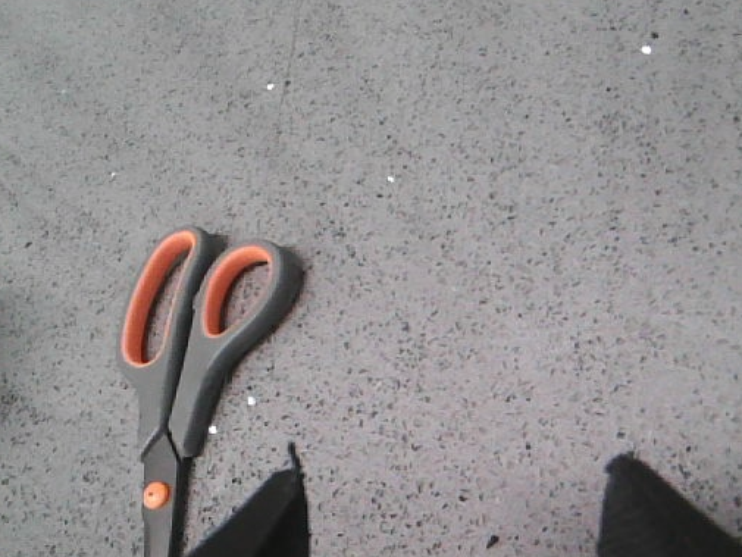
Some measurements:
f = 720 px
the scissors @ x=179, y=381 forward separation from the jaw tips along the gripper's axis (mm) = 166
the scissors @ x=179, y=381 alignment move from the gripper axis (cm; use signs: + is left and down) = 11.1, 5.4
